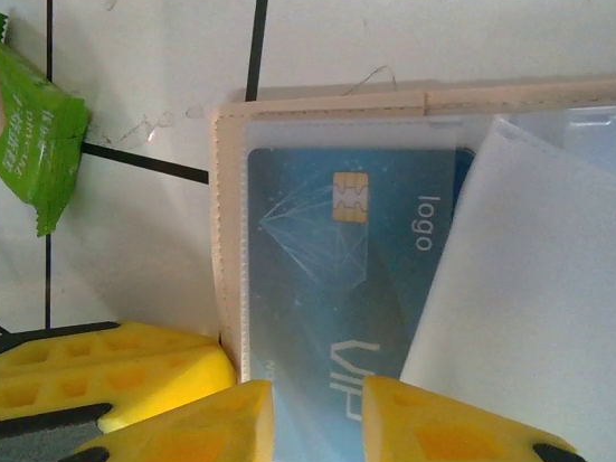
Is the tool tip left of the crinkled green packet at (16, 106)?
No
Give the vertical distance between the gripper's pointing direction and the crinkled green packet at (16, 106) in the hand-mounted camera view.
The crinkled green packet at (16, 106) is 45 millimetres up.
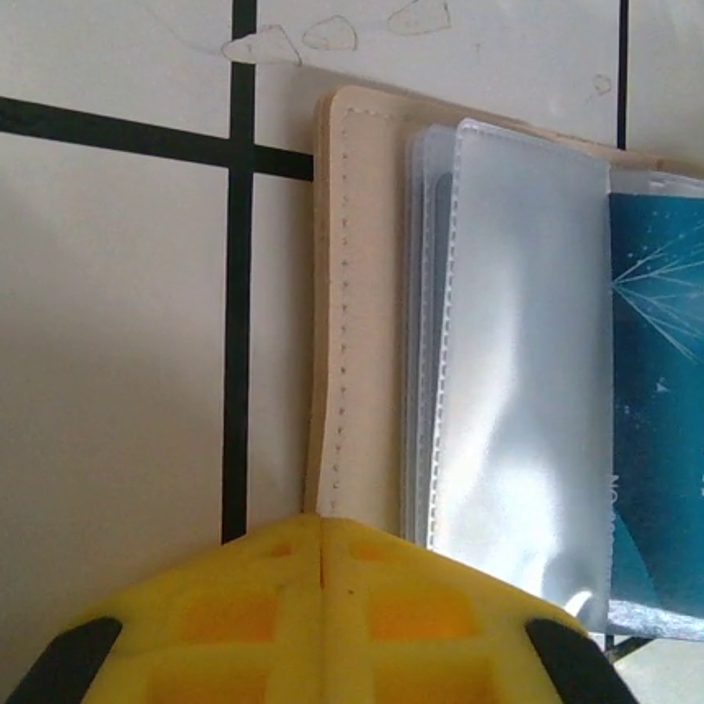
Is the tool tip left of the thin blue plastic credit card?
Yes
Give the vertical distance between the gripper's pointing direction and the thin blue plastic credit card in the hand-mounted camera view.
The thin blue plastic credit card is 2 millimetres up.
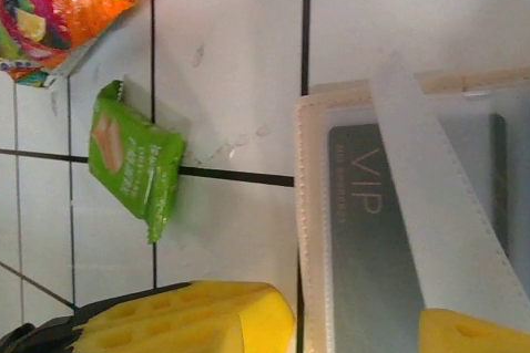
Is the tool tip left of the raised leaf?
Yes
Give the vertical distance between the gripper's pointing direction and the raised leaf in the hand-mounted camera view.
The raised leaf is 8 millimetres up.
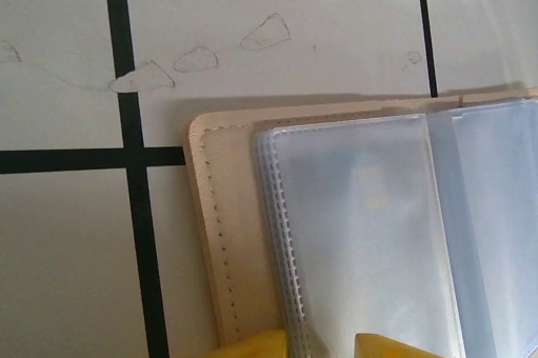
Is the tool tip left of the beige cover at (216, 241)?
No
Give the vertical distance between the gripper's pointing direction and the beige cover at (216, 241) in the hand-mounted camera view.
The beige cover at (216, 241) is 25 millimetres up.
